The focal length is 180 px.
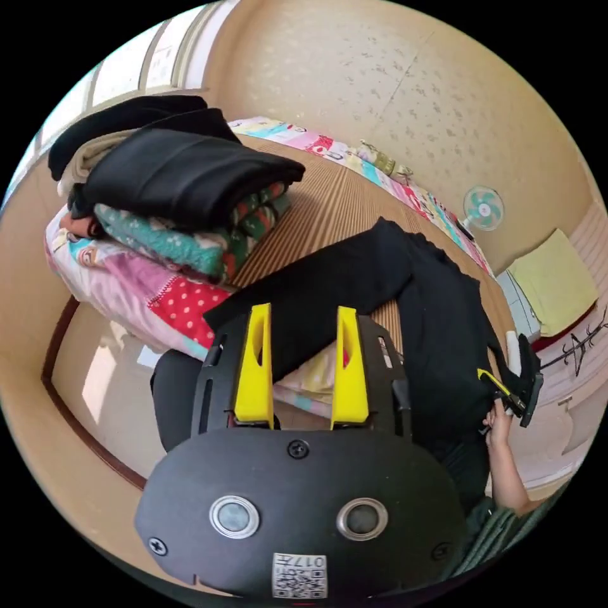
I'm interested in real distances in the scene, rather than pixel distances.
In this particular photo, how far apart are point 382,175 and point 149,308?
148.1 centimetres

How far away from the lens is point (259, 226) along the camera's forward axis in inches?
11.93

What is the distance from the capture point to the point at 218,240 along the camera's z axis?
7.80 inches

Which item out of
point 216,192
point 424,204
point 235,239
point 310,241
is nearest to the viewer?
point 216,192

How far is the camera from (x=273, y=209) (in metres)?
0.326

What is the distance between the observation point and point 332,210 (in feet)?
1.569

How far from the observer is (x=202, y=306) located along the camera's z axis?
0.237 metres

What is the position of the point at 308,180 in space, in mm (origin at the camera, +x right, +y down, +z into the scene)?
(4, -454, 525)

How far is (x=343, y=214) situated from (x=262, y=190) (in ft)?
1.074

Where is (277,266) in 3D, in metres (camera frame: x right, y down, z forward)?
(-0.052, -0.079, 0.308)

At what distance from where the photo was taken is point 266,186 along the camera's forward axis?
0.245 m

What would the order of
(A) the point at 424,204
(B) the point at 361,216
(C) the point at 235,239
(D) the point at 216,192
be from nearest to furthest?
(D) the point at 216,192, (C) the point at 235,239, (B) the point at 361,216, (A) the point at 424,204

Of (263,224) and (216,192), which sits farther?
(263,224)

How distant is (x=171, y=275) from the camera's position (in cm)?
24.5

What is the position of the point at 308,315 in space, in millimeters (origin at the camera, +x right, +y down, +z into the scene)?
(2, 7, 265)

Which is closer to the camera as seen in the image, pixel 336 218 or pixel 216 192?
pixel 216 192

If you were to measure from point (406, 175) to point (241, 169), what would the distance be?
5.201 ft

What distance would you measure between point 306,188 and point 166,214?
46.9 cm

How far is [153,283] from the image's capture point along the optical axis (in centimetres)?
23.0

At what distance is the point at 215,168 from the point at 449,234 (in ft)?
4.464

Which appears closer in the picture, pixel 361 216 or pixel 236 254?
pixel 236 254

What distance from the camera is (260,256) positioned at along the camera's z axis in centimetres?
30.8

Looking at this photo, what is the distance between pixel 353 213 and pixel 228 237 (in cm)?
45.8
